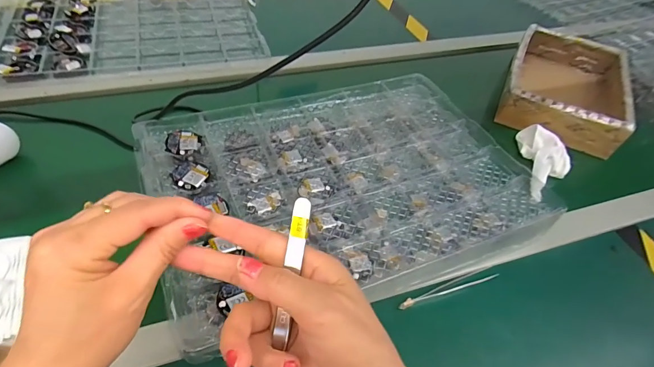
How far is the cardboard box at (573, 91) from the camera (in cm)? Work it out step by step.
Opposite edges: (505, 80), (635, 123)
Actual size ≈ 23.8 cm
Size in the image = √((635 - 505)² + (123 - 80)²) = 137 px
Focal length ≈ 370 px
Distance from the camera = focal length × actual size / size in the image = 370 × 23.8 / 137 = 64.3 cm
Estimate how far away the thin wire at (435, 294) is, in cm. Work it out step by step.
Opposite edges: (398, 307), (497, 273)
Actual size ≈ 11.6 cm
Size in the image = √((497 - 398)² + (307 - 273)²) = 105 px
Distance from the camera = focal length × actual size / size in the image = 370 × 11.6 / 105 = 40.9 cm
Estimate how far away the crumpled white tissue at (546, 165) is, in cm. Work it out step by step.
Opposite edges: (521, 130), (540, 200)
Actual size ≈ 10.5 cm
Size in the image = √((540 - 521)² + (200 - 130)²) = 73 px
Distance from the camera = focal length × actual size / size in the image = 370 × 10.5 / 73 = 53.2 cm
